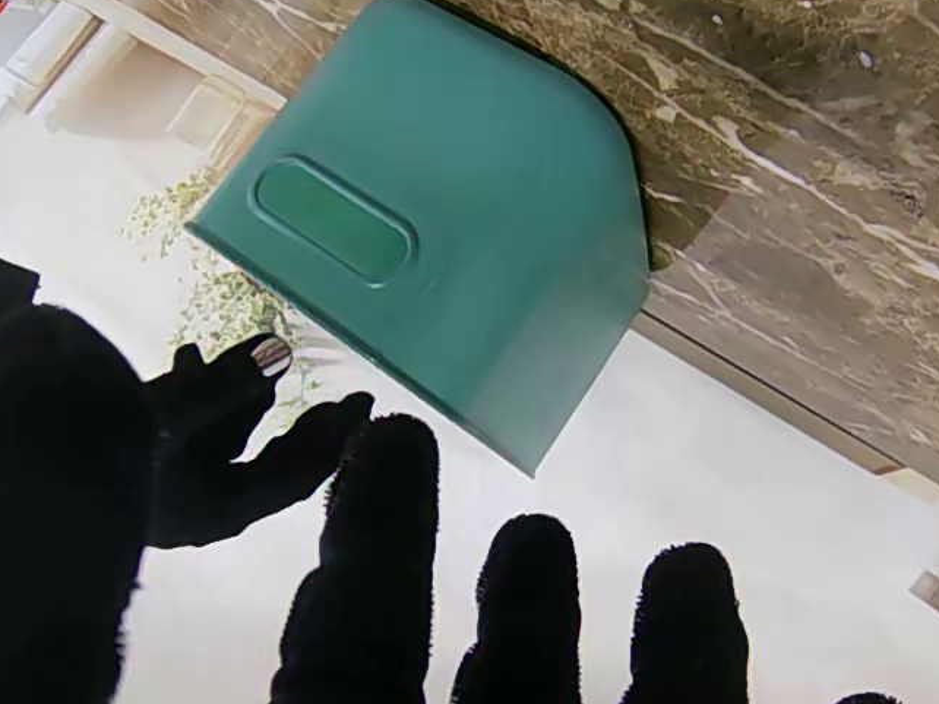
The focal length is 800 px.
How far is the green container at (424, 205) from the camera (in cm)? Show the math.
Physical span ~ 14.1 cm
Edges: (359, 350), (558, 71)
Span in pixels = sqrt((558 - 359)**2 + (350 - 71)**2) = 343 px
Distance = focal length * physical span / span in pixels = 800 * 14.1 / 343 = 32.9 cm
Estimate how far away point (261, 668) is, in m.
0.72
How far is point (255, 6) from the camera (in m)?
0.53
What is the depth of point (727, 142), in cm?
29.9
